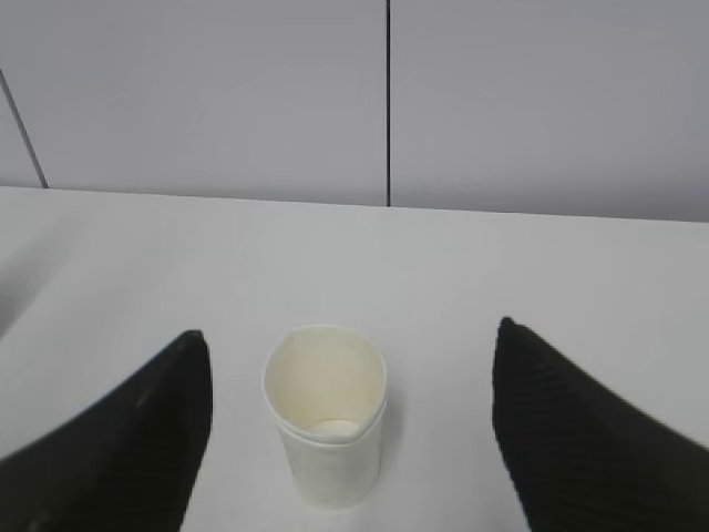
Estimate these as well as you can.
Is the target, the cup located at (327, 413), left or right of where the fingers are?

left

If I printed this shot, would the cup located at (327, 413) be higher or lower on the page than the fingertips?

lower

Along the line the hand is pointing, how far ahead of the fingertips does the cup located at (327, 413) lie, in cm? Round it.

18 centimetres

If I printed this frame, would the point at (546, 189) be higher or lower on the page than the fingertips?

higher

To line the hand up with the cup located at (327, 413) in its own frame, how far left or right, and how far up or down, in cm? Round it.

1 centimetre left, 18 centimetres down

